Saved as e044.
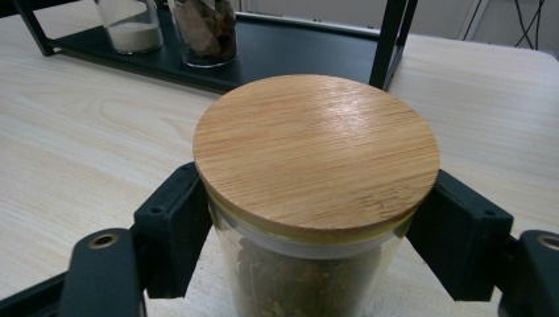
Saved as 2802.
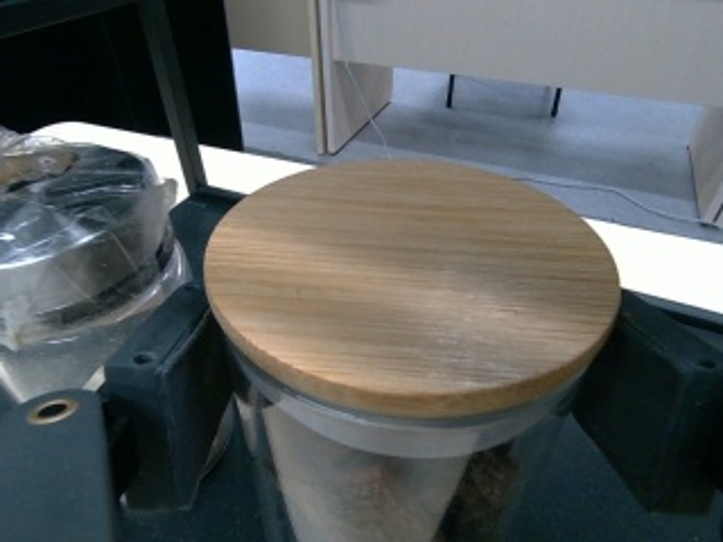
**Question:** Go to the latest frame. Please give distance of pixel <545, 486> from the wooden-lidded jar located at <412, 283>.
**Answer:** 13.9 cm.

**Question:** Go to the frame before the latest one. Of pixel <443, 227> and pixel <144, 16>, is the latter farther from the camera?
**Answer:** Yes.

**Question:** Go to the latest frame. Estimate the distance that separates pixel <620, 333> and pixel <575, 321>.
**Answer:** 2.0 cm.

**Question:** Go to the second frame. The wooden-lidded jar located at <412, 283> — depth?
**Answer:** 6.5 cm.

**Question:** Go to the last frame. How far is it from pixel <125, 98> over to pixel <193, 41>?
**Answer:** 19.6 cm.

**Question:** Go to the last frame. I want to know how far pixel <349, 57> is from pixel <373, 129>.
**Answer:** 40.3 cm.

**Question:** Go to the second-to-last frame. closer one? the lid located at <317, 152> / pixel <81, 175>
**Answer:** The lid located at <317, 152>.

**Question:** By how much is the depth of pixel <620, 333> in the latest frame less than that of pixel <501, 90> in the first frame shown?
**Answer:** 21.9 cm.

